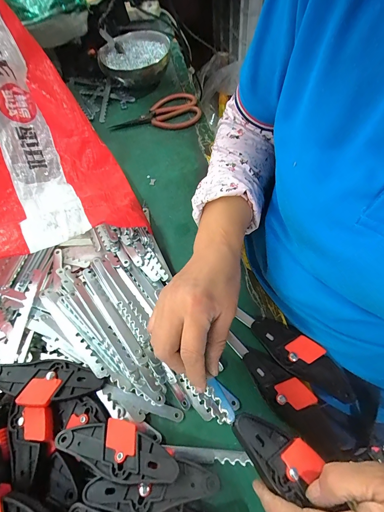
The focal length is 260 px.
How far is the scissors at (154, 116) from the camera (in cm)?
54.5
